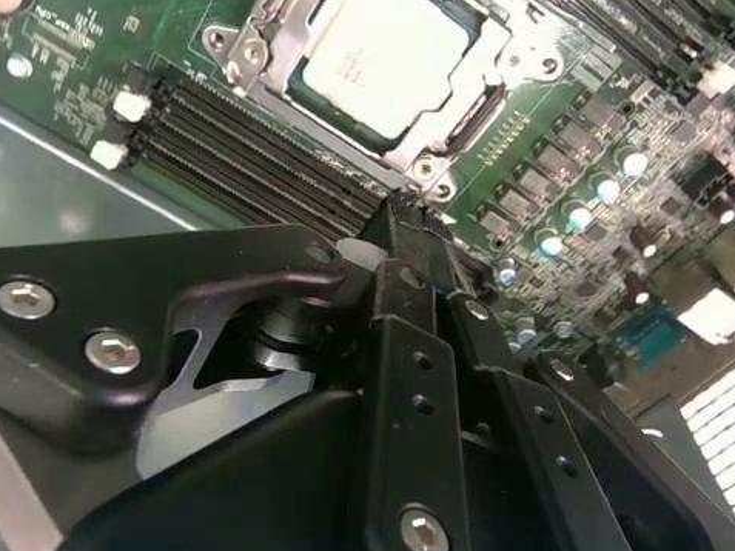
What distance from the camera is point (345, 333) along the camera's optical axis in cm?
11.4

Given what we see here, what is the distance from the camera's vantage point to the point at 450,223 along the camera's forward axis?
9.23 inches

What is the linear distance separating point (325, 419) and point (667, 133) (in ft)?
0.601

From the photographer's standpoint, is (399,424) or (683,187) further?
(683,187)

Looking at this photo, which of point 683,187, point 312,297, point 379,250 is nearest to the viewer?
point 312,297

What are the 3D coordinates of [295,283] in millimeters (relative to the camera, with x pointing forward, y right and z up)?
(103, -12, -1)

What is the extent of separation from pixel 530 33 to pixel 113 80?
0.140 meters

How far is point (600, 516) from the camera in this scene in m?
0.077

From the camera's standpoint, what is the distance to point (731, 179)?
20.9cm

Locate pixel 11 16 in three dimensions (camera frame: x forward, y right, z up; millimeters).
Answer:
(195, -116, 85)

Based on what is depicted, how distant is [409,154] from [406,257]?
88 millimetres

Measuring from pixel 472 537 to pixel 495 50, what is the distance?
158 millimetres

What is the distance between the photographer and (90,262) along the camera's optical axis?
80 mm

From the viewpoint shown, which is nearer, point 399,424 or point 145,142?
point 399,424

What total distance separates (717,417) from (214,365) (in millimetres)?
191

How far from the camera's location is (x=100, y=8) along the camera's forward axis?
19.4cm

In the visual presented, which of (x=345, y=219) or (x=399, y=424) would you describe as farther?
(x=345, y=219)

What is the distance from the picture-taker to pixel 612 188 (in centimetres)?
21.4

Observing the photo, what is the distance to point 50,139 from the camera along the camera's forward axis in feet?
0.709

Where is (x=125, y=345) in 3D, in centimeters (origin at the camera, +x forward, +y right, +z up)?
(7.1, -2.8, -0.8)

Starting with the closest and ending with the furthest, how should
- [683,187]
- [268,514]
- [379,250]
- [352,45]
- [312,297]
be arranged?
[268,514] < [312,297] < [379,250] < [352,45] < [683,187]

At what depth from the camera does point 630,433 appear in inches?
4.25

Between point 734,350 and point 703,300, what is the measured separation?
0.086 ft
